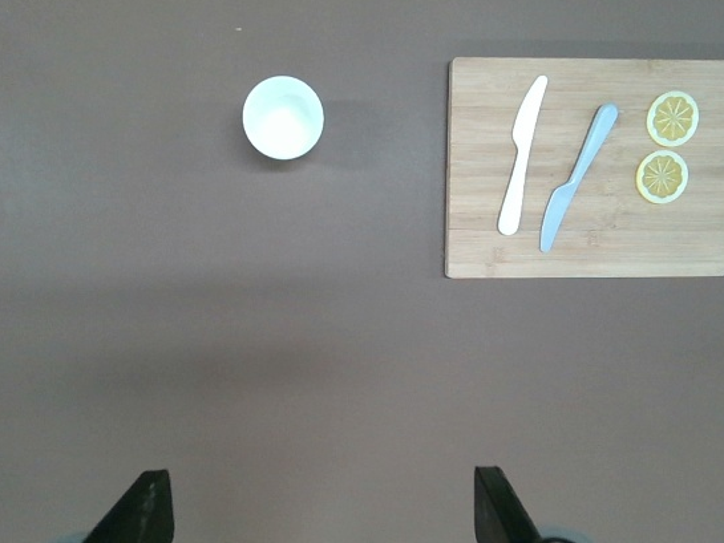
<question>Please estimate how far the surface at [93, 94] lies from the surface at [650, 523].</question>
<answer>83.5 cm</answer>
<question>Give me the depth of the surface at [702, 302].</question>
<answer>60.9 cm</answer>
<question>What is the distance between the surface at [496, 126] and the surface at [218, 290], measured point to point?</question>
<answer>35.7 cm</answer>
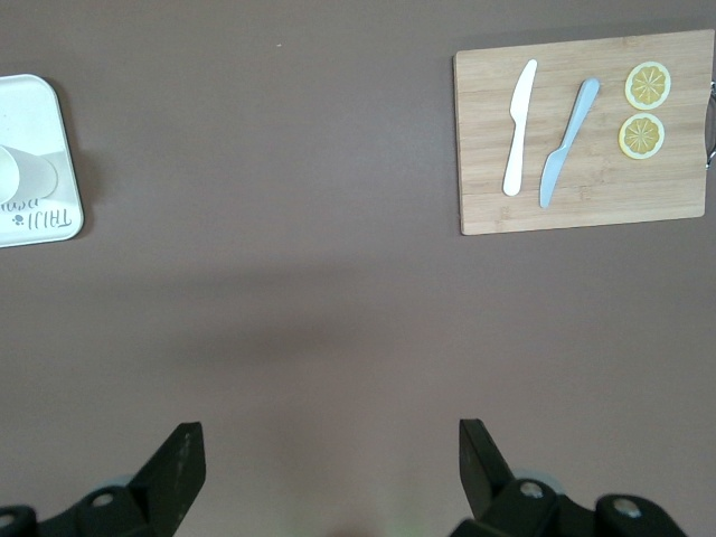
<question>Please estimate how far the surface at [542, 328] lies from the surface at [366, 245].</question>
<answer>28.0 cm</answer>
<question>Give me the depth of the surface at [366, 245].</question>
<answer>60.7 cm</answer>
<question>What is the distance between the surface at [509, 59] and the surface at [659, 298], measured point to point?</question>
<answer>39.4 cm</answer>
